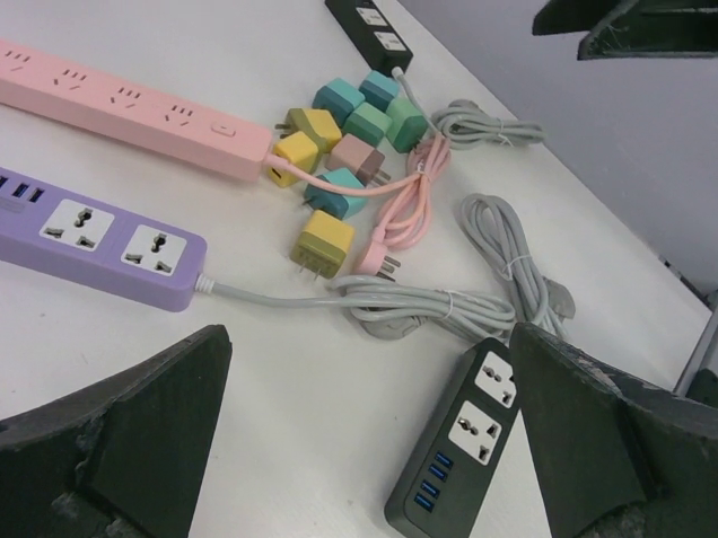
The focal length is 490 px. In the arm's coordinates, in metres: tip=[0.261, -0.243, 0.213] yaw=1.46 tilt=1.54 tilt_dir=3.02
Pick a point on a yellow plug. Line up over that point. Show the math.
Yellow plug: pixel (320, 250)
Spot straight below the gripper: (250, 490)
Gap right in the image ≈ 0.025 m
Gap up in the image ≈ 0.179 m
Image right, in the arm's axes = (cos(yaw), sin(yaw)) = (cos(1.46), sin(1.46)) = (0.111, 0.994)
Image up, in the arm's axes = (-sin(yaw), cos(yaw)) = (-0.994, 0.111)
Move = gap right * image right + gap up * image up = 0.025 * (0.111, 0.994) + 0.179 * (-0.994, 0.111) = (-0.175, 0.045) m
Target = tip + move = (0.261, -0.243) + (-0.175, 0.045) = (0.086, -0.198) m
Distance to move = sqrt((-0.175)^2 + 0.045^2) = 0.181 m
Already lined up (within 0.02 m)? 0.181 >= 0.02, so no
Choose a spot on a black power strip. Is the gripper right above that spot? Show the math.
Black power strip: pixel (436, 499)
Spot straight below the gripper: (250, 490)
Gap right in the image ≈ 0.114 m
Gap up in the image ≈ -0.001 m
Image right, in the arm's axes = (cos(yaw), sin(yaw)) = (cos(1.46), sin(1.46)) = (0.111, 0.994)
Image up, in the arm's axes = (-sin(yaw), cos(yaw)) = (-0.994, 0.111)
Move = gap right * image right + gap up * image up = 0.114 * (0.111, 0.994) + (-0.001) * (-0.994, 0.111) = (0.014, 0.113) m
Target = tip + move = (0.261, -0.243) + (0.014, 0.113) = (0.275, -0.130) m
Distance to move = sqrt(0.014^2 + 0.113^2) = 0.114 m
Lined up (within 0.02 m)? 0.114 >= 0.02, so no
